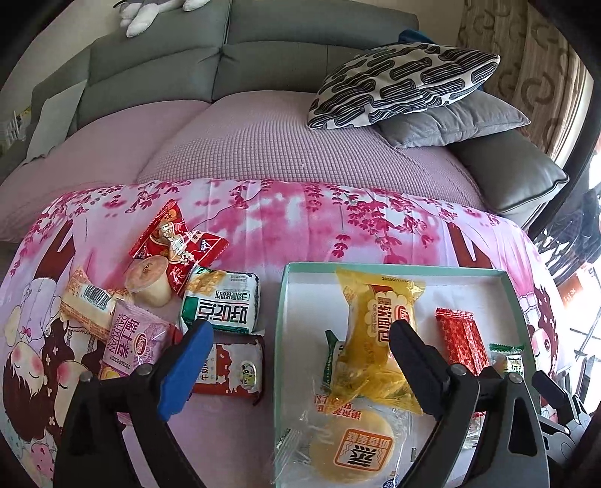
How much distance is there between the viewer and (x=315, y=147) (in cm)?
36.6

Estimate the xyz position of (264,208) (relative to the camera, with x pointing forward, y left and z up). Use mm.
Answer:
(273, 43, 60)

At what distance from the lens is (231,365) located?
5.80 inches

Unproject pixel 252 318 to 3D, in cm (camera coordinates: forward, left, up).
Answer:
(17.4, 3.7, -4.7)

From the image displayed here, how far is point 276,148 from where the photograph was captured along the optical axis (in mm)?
359

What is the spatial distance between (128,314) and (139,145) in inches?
19.45

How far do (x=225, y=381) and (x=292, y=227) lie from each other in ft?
0.575

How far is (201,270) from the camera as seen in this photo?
0.195m

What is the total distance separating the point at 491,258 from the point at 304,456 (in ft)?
1.177

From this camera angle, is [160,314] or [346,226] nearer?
[160,314]

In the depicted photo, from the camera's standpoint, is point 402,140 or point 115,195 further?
point 402,140

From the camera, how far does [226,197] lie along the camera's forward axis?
0.919 ft

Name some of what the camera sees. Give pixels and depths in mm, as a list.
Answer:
- round cake (349,446): 98 mm
- green-white packet (221,300): 178 mm
- pudding cup (148,281): 167 mm
- red bag (172,240): 189 mm
- yellow bread packet (375,330): 129 mm
- shallow green-rimmed box (394,266): 208 mm

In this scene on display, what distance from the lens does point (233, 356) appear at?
0.151m

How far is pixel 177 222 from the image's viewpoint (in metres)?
0.206

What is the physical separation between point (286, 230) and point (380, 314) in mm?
154

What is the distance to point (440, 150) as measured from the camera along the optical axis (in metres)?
0.428

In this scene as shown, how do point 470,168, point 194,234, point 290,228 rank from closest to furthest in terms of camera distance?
point 194,234, point 290,228, point 470,168
